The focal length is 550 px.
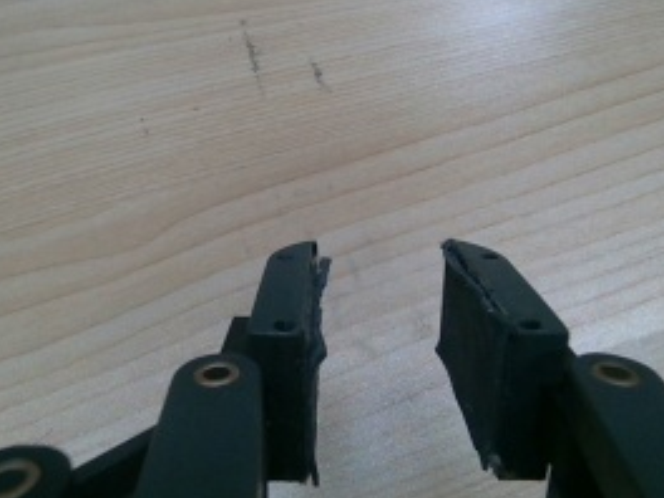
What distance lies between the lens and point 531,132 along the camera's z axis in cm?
18.1

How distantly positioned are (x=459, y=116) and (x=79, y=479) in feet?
0.524

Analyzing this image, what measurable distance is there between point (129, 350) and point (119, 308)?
1.4 cm

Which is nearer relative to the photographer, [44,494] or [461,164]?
[44,494]

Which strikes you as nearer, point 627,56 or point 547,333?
point 547,333

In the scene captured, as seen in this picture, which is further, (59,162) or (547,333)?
(59,162)

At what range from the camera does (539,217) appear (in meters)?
0.165

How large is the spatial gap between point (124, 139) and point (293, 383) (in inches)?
5.51

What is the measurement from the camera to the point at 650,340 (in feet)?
0.475

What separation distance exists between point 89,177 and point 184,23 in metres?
0.077

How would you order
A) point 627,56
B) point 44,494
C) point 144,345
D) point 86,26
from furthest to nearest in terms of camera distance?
point 86,26
point 627,56
point 144,345
point 44,494

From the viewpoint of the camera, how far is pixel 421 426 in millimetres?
136

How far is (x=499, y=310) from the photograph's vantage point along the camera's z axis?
7.8 centimetres

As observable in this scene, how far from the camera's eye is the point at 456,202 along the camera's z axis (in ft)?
0.554

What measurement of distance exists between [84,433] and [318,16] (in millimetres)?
168

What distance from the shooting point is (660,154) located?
0.175 metres

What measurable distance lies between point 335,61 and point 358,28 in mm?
19

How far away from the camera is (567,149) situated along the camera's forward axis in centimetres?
17.7

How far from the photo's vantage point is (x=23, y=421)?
0.141 metres

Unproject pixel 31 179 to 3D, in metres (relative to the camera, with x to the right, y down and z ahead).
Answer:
(-0.100, -0.023, 0.180)

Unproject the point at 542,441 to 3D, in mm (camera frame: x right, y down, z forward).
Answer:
(29, 27, 76)

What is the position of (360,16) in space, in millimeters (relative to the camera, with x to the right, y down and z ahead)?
(11, -90, 213)

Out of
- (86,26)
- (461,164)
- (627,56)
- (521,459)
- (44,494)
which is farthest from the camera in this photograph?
(86,26)
